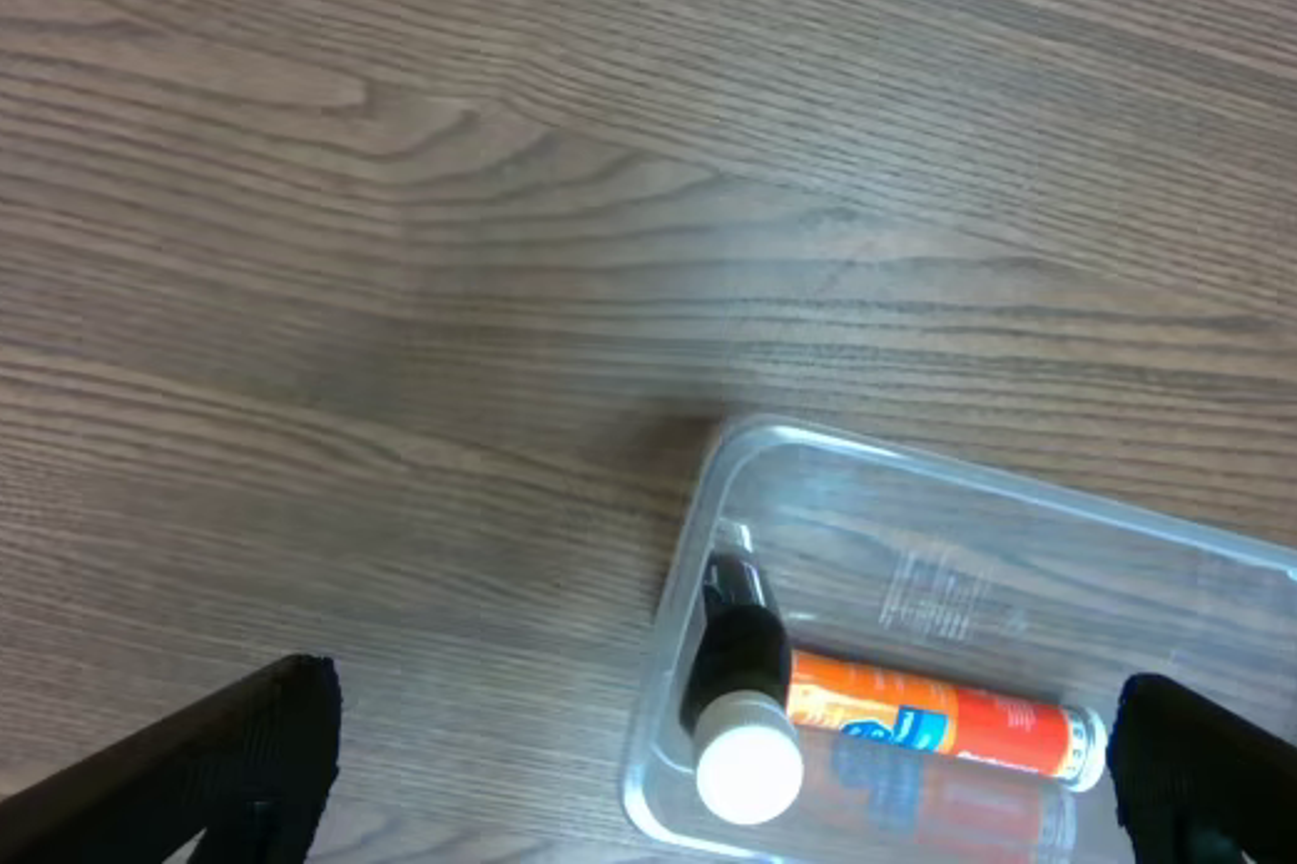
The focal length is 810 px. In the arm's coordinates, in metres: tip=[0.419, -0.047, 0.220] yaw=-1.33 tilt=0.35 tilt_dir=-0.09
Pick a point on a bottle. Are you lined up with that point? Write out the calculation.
Bottle: at (733, 705)
Where the gripper would land: (654, 429)
Gap right in the image ~ 0.017 m
Gap up in the image ~ -0.060 m
Image right, in the arm's axes = (cos(yaw), sin(yaw)) = (cos(-1.33), sin(-1.33)) = (0.238, -0.971)
Image up, in the arm's axes = (-sin(yaw), cos(yaw)) = (0.971, 0.238)
Move = gap right * image right + gap up * image up = 0.017 * (0.238, -0.971) + (-0.060) * (0.971, 0.238) = (-0.054, -0.031) m
Target = tip + move = (0.419, -0.047) + (-0.054, -0.031) = (0.365, -0.078) m
Length of the move = sqrt((-0.054)**2 + (-0.031)**2) = 0.062 m
Lined up (within 0.02 m)? 0.062 >= 0.02, so no
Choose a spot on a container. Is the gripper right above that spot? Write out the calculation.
Container: at (972, 576)
Where the gripper would land: (654, 429)
Gap right in the image ~ 0.134 m
Gap up in the image ~ -0.064 m
Image right, in the arm's axes = (cos(yaw), sin(yaw)) = (cos(-1.33), sin(-1.33)) = (0.238, -0.971)
Image up, in the arm's axes = (-sin(yaw), cos(yaw)) = (0.971, 0.238)
Move = gap right * image right + gap up * image up = 0.134 * (0.238, -0.971) + (-0.064) * (0.971, 0.238) = (-0.030, -0.145) m
Target = tip + move = (0.419, -0.047) + (-0.030, -0.145) = (0.389, -0.192) m
Length of the move = sqrt((-0.030)**2 + (-0.145)**2) = 0.148 m
Lined up (within 0.02 m)? 0.148 >= 0.02, so no
